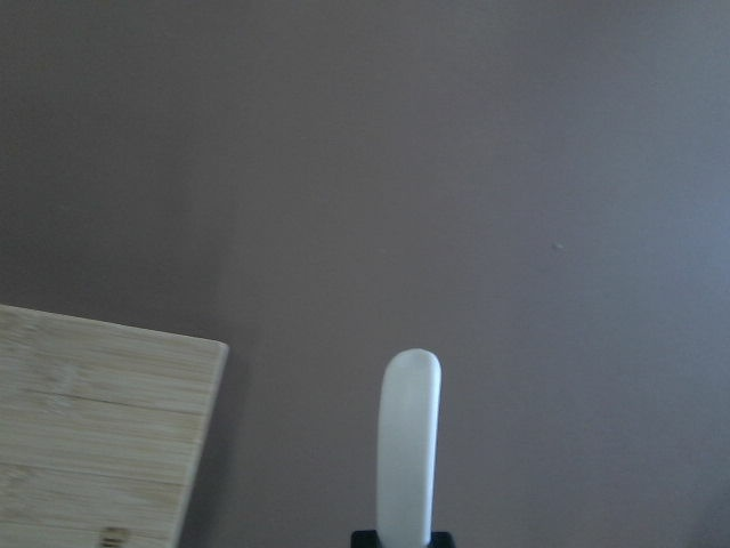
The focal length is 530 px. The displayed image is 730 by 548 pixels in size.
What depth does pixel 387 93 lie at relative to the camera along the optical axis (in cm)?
30.3

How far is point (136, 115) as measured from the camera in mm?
269

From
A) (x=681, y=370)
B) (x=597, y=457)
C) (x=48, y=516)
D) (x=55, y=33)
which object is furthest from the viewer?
(x=681, y=370)

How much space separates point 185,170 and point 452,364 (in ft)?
0.56

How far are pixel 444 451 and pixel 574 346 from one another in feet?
0.32

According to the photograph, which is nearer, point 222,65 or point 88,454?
point 88,454

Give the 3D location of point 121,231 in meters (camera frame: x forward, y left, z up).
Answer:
(0.258, 0.119, 0.022)

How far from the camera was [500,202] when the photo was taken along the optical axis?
307mm

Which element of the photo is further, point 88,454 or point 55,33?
point 55,33

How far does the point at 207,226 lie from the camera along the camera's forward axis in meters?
0.27

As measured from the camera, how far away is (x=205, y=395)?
24.5 centimetres

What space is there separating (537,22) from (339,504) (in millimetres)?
308

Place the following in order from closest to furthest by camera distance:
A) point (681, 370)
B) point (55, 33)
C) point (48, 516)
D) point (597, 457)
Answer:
point (48, 516)
point (55, 33)
point (597, 457)
point (681, 370)

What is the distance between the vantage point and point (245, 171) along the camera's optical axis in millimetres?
277

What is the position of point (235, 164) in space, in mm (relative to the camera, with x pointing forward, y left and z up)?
(277, 68, 58)

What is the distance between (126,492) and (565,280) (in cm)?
25.1

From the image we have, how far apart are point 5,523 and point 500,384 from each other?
0.24 meters

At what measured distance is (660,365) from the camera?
312 mm

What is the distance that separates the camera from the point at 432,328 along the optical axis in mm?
285

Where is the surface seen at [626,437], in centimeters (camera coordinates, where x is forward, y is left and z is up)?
(29.9, -14.7, -9.0)

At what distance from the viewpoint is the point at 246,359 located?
261 millimetres

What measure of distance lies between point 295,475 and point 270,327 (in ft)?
0.24

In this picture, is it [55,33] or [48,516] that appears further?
[55,33]
